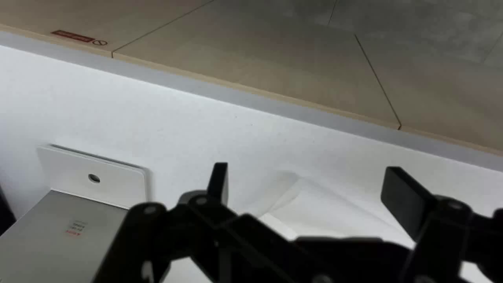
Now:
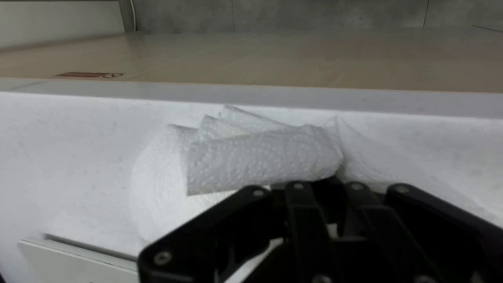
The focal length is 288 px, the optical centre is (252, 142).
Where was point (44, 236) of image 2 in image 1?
[51, 145]
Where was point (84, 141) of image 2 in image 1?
[100, 93]
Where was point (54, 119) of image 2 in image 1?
[82, 78]
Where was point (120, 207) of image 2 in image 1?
[116, 132]
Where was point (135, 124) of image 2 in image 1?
[137, 91]
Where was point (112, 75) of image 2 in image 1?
[99, 43]
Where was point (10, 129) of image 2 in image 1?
[44, 77]
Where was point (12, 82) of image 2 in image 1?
[42, 46]
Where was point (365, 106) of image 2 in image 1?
[246, 103]
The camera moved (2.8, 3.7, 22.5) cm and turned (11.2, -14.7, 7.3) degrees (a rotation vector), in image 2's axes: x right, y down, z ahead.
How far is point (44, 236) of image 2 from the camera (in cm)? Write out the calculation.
Same point in image 1: (51, 145)
Lens distortion: small
With the camera's turn undone = (51, 145) rotated by (-11.2, 14.7, -7.3) degrees = (147, 217)
Disparity in x = 147 - 44 = 103 px
Pixels from centre = 147 - 252 = -105 px
Depth = (focal length * move right - pixels from centre * move ahead) / disparity = (288 * 2.8 - (-105) * 22.5) / 103 = (806.4 - (-2362.5)) / 103 = 3168.9 / 103 = 30.8 cm
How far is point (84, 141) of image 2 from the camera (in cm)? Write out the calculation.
Same point in image 1: (100, 93)
Lens distortion: small
With the camera's turn undone = (100, 93) rotated by (-11.2, 14.7, -7.3) degrees = (185, 165)
Disparity in x = 185 - 84 = 101 px
Pixels from centre = 185 - 252 = -67 px
Depth = (focal length * move right - pixels from centre * move ahead) / disparity = (288 * 2.8 - (-67) * 22.5) / 101 = (806.4 - (-1507.5)) / 101 = 2313.9 / 101 = 22.9 cm
